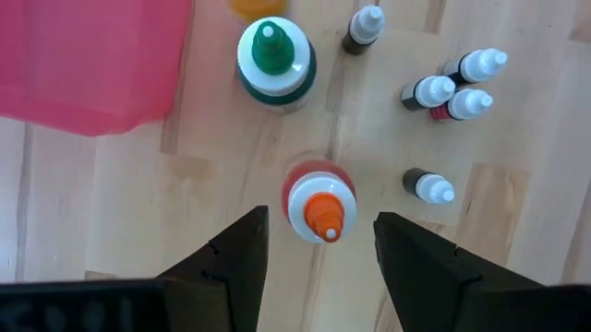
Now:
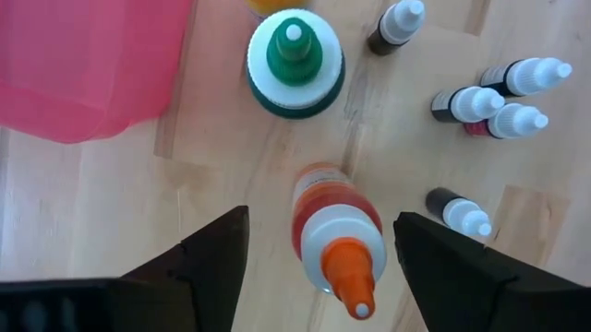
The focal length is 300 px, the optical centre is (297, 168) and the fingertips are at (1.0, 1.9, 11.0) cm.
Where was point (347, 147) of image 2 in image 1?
[330, 136]
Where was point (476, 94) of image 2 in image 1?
[433, 82]
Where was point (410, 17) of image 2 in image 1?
[372, 21]
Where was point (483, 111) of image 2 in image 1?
[440, 96]
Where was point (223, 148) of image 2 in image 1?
[221, 143]
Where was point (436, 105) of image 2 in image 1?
[404, 95]
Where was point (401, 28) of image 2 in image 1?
[366, 30]
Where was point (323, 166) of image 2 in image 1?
[311, 154]
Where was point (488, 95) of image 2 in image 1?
[441, 82]
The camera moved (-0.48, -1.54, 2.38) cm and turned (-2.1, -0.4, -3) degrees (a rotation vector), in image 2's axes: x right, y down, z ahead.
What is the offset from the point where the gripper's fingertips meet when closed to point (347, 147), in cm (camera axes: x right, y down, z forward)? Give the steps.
Match in image 1: (330, 136)
Lens distortion: small
With the camera's turn undone = (330, 136) rotated by (2.1, 0.4, 3) degrees = (334, 127)
Shift in y = 127 - 147 = -20 px
Pixels from centre = 127 - 168 = -41 px
Depth = (focal length · move down - pixels from centre · move ahead) / shift = (300 · (-1.54) - (-41) · 2.38) / (-20) = (-462 - (-97.58)) / (-20) = -364.42 / (-20) = 18.2 cm
Right of the camera = (x - centre x) · depth / focal length = (347 - 297) · 18.2 / 300 = 3.0 cm
Down from the camera = (y - centre y) · depth / focal length = (147 - 168) · 18.2 / 300 = -1.3 cm
From the fingertips = (right, down, depth) - fingertips = (3.0, -1.3, 18.2) - (1.0, 1.9, 11.0) = (2.0, -3.2, 7.2) cm
Is that point where the fingertips would close? no
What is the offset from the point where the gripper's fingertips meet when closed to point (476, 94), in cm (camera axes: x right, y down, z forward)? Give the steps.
Match in image 1: (433, 82)
Lens distortion: small
With the camera's turn undone = (433, 82) rotated by (2.1, 0.4, 3) degrees = (442, 77)
Shift in x = 442 - 476 = -34 px
Pixels from centre = 442 - 297 = 145 px
Depth = (focal length · move right - pixels from centre · move ahead) / shift = (300 · (-0.48) - 145 · 2.38) / (-34) = (-144 - 345.1) / (-34) = -489.1 / (-34) = 14.4 cm
Right of the camera = (x - centre x) · depth / focal length = (476 - 297) · 14.4 / 300 = 8.6 cm
Down from the camera = (y - centre y) · depth / focal length = (94 - 168) · 14.4 / 300 = -3.6 cm
From the fingertips = (right, down, depth) - fingertips = (8.6, -3.6, 14.4) - (1.0, 1.9, 11.0) = (7.6, -5.5, 3.4) cm
Is that point where the fingertips would close? no
